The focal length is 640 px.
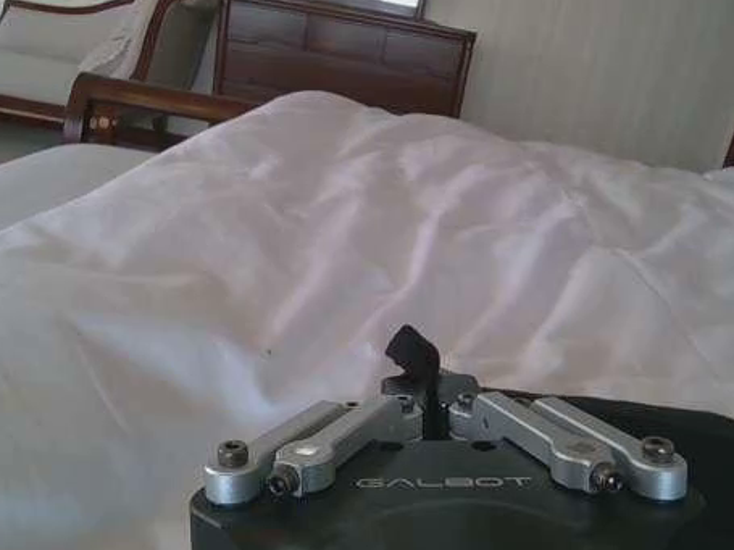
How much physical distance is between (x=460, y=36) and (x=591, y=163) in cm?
183.7

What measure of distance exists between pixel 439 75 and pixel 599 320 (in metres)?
2.588

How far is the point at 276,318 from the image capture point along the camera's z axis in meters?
0.371

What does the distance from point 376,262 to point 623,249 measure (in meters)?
0.288

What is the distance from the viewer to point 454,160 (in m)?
0.942

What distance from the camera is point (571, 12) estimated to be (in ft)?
10.474

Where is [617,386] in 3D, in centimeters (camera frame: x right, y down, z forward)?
(14.6, 6.5, 37.0)

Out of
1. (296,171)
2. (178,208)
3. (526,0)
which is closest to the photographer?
(178,208)

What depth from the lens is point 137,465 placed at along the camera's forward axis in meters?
0.235

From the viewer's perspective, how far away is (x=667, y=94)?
331.8 cm

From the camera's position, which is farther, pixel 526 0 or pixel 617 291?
pixel 526 0

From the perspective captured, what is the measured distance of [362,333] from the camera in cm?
38.2

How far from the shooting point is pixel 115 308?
306mm

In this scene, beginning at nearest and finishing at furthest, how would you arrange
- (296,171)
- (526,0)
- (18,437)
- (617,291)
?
(18,437) → (617,291) → (296,171) → (526,0)

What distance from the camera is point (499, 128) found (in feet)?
11.180

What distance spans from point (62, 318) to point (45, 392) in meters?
0.050

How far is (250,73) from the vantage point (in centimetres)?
287.9

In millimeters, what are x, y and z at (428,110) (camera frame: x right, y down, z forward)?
(287, -767, 2916)

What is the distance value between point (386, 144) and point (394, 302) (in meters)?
0.618

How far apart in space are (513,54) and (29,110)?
7.622 feet

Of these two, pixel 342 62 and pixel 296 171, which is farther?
pixel 342 62

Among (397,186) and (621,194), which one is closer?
(397,186)

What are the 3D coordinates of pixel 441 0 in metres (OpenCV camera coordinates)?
(0.384, -1.416, 3.193)
